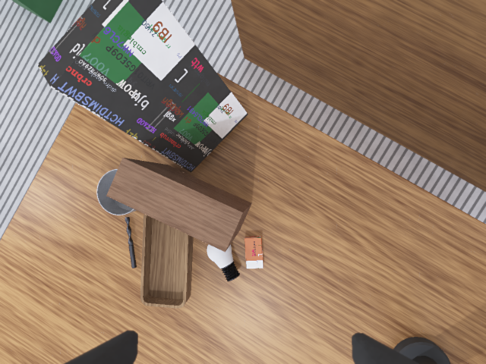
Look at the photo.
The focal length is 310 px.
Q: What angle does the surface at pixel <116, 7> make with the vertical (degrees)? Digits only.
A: 66
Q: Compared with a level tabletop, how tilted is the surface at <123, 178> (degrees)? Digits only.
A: 0
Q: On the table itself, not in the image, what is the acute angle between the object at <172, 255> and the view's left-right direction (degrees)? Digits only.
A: 88
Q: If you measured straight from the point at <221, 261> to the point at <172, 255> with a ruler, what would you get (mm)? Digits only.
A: 99
